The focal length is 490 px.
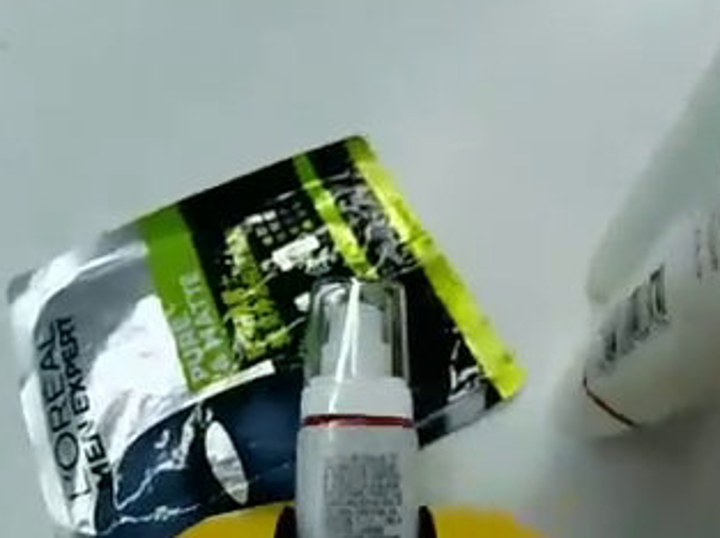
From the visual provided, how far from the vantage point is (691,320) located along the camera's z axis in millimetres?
73

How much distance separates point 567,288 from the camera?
16.6cm

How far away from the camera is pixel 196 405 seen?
0.141 metres

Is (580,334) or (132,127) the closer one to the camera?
(580,334)

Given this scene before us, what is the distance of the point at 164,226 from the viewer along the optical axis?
0.175 meters

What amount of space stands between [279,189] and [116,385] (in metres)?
0.093

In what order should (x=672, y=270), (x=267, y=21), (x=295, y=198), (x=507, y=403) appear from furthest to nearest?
(x=267, y=21)
(x=295, y=198)
(x=507, y=403)
(x=672, y=270)

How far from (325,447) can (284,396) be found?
3.6cm

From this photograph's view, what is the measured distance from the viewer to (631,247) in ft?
0.457

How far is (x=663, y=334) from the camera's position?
0.082 meters

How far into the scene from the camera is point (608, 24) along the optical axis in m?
0.269

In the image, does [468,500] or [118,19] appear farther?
[118,19]

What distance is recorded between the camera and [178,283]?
0.532ft

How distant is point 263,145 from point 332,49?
0.077m

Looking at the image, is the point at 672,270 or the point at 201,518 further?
the point at 201,518

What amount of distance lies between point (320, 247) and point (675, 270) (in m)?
0.117

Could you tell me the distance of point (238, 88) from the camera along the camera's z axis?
21.8 cm

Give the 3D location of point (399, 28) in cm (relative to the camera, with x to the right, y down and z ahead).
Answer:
(2.3, -13.3, 24.7)

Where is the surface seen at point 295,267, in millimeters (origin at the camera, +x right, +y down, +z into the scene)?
(-22, 0, 166)

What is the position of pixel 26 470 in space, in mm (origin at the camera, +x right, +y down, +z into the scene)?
(-114, 68, 128)

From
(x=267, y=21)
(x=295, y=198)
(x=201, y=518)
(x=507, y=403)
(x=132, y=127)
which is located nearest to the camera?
(x=201, y=518)

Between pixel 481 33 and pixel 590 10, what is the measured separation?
10.6 cm

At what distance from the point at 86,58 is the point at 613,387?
307mm
